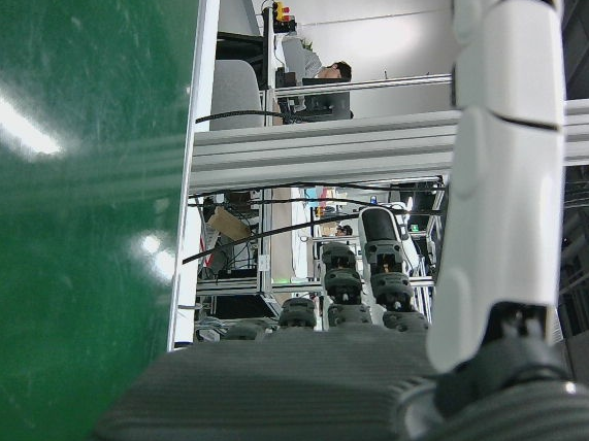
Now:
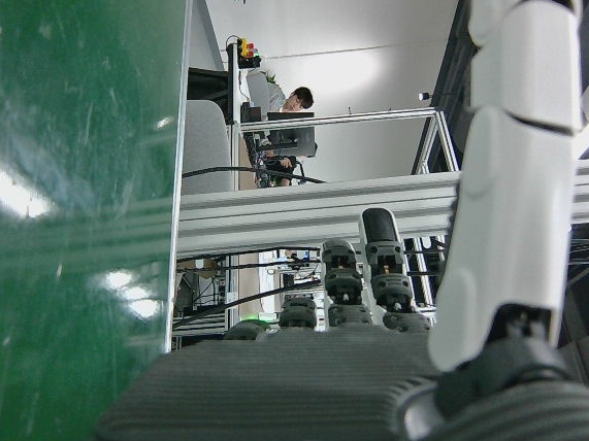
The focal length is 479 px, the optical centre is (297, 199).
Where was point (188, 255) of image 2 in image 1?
[207, 189]
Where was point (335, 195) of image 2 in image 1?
[355, 131]
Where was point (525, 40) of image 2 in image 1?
moved
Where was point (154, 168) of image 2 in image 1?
[163, 79]
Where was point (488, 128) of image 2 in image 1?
on the gripper
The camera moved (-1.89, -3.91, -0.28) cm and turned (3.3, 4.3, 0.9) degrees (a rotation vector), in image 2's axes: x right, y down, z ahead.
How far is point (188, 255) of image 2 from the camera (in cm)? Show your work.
Match in image 1: (207, 189)
Lens distortion: small
Without the rotation = (207, 189) rotated by (-3.3, -4.3, -0.9) degrees = (169, 218)
Parallax in y = 218 − 255 = -37 px
Pixels from centre = 218 − 199 = 19 px
Depth = (focal length × move down − pixels from centre × move ahead) ÷ parallax = (479 × (-3.91) − 19 × (-0.28)) ÷ (-37) = (-1872.89 − (-5.32)) ÷ (-37) = -1867.57 ÷ (-37) = 50.5 cm
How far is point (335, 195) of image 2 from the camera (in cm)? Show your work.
Match in image 1: (355, 131)
Lens distortion: small
Without the rotation = (355, 131) rotated by (-3.3, -4.3, -0.9) degrees = (318, 159)
Parallax in y = 159 − 195 = -36 px
Pixels from centre = 159 − 199 = -40 px
Depth = (focal length × move down − pixels from centre × move ahead) ÷ parallax = (479 × (-3.91) − (-40) × (-0.28)) ÷ (-36) = (-1872.89 − 11.2) ÷ (-36) = -1884.09 ÷ (-36) = 52.3 cm
